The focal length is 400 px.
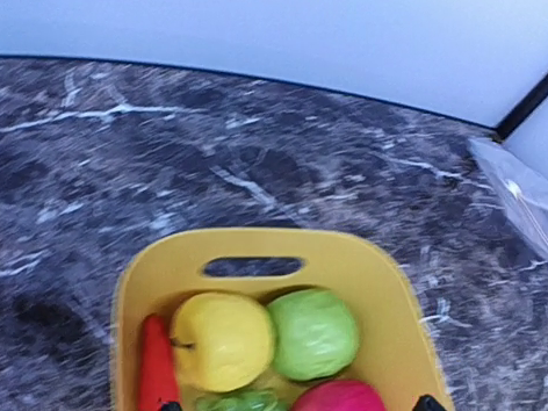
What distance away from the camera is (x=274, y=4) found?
493 millimetres

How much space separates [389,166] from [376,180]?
0.149ft

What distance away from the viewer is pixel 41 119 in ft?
1.276

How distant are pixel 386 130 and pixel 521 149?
436 mm

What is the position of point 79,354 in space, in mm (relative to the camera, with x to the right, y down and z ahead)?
(-158, 119, 281)

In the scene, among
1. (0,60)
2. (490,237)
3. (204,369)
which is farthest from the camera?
(490,237)

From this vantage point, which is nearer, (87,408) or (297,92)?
(87,408)

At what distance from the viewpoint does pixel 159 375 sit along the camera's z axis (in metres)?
0.268

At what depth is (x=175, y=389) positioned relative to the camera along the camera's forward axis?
0.269 m

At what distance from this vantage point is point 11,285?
287 millimetres

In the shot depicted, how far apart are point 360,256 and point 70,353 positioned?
0.246 m

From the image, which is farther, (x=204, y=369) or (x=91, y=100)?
(x=91, y=100)

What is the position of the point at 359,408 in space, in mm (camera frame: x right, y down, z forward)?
(61, 148, 261)

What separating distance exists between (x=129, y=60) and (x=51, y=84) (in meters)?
0.128

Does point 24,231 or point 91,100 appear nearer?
point 24,231

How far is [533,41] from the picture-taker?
1.997 ft

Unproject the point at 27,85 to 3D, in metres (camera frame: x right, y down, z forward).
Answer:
(-0.301, -0.145, 0.406)

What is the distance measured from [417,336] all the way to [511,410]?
0.269 metres

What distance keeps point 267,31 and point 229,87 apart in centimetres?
9.9

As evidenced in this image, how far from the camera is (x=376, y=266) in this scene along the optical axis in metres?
0.299

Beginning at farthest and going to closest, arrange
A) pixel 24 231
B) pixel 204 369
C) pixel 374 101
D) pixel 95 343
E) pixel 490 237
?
1. pixel 374 101
2. pixel 490 237
3. pixel 24 231
4. pixel 95 343
5. pixel 204 369

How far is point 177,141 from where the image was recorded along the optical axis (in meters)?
0.441

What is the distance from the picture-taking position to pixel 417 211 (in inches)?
20.44
